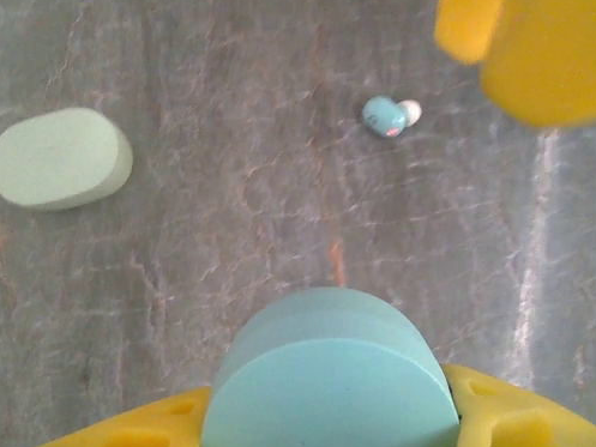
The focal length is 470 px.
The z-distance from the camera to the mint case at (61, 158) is 211 millimetres.
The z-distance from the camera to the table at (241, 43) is 242 millimetres.
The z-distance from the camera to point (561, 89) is 70 millimetres.
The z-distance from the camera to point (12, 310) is 229 millimetres.
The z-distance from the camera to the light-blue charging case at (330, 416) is 65 millimetres.
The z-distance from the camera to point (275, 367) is 65 millimetres.
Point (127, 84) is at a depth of 241 millimetres.
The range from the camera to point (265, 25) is 242 millimetres.
